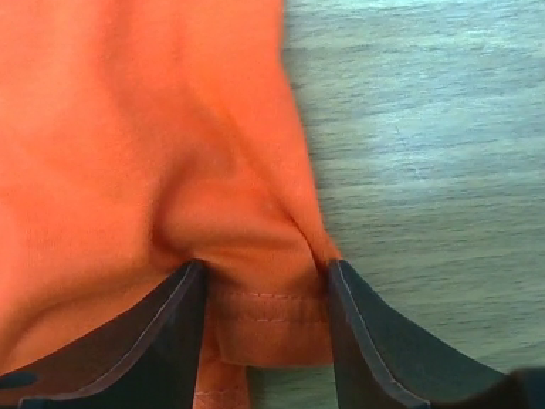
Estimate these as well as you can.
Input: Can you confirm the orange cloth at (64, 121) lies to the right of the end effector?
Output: No.
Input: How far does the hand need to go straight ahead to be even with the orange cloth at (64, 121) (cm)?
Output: 2.4 cm.
